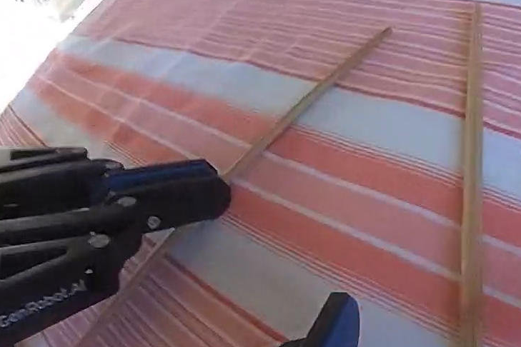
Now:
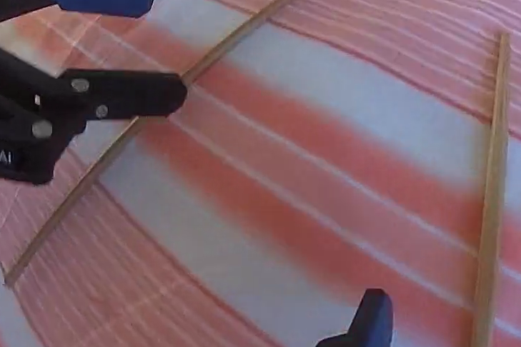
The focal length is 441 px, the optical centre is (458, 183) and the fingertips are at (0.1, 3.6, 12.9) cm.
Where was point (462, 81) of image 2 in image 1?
out of view
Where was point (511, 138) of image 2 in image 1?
out of view
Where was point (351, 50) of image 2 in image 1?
[428, 103]
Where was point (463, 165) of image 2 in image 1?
out of view
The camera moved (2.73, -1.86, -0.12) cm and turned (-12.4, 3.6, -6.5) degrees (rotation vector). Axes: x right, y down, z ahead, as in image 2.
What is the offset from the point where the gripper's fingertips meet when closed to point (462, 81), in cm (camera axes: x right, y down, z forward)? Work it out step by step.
Match in image 1: out of view, so can't triangulate
Estimated depth ~ 17.1 cm
Right of the camera ~ 0.1 cm
Down from the camera ~ -4.1 cm
From the fingertips = (right, down, depth) - fingertips = (0.1, -4.1, 17.1) - (0.1, 3.6, 12.9) = (0.0, -7.7, 4.2) cm
If I closed now, would that point be between the fingertips? no
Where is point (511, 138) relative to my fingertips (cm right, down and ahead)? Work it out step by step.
Match in image 1: out of view, so can't triangulate
Estimated depth ~ 16.2 cm
Right of the camera = (x - centre x) * depth / focal length = (511 - 458) * 16.2 / 441 = 1.9 cm
Down from the camera = (y - centre y) * depth / focal length = (138 - 183) * 16.2 / 441 = -1.7 cm
From the fingertips = (right, down, depth) - fingertips = (1.9, -1.7, 16.2) - (0.1, 3.6, 12.9) = (1.8, -5.3, 3.3) cm
If I closed now, would that point be between the fingertips? no
